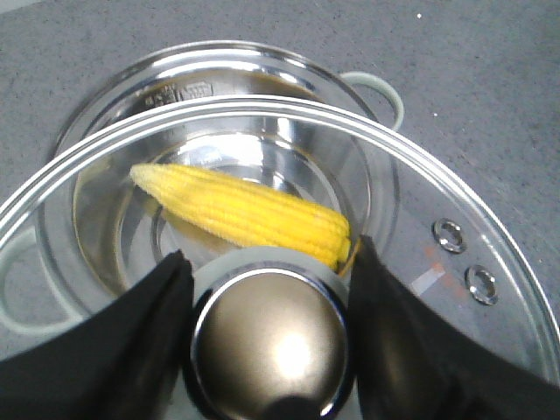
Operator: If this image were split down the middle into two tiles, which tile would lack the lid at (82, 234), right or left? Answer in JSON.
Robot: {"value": "right"}
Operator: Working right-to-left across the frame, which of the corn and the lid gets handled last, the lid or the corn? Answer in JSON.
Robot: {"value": "the lid"}
